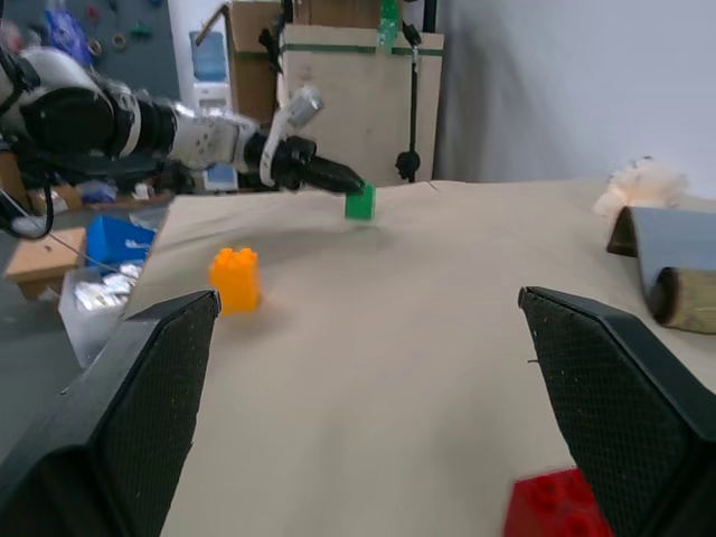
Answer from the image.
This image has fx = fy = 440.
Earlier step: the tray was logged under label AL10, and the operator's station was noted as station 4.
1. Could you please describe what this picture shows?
Two dark gripper jaws frame a pale tabletop with colourful toy blocks on it, while a robot arm reaches in from the left towards a green block.
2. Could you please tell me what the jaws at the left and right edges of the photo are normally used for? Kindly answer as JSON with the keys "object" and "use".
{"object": "gripper jaws", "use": "grasping and holding objects"}
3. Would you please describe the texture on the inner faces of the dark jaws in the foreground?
The inner faces have a fine, grid-like texture.
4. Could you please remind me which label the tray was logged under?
Label AL10
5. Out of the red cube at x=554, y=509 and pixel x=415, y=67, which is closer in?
the red cube at x=554, y=509
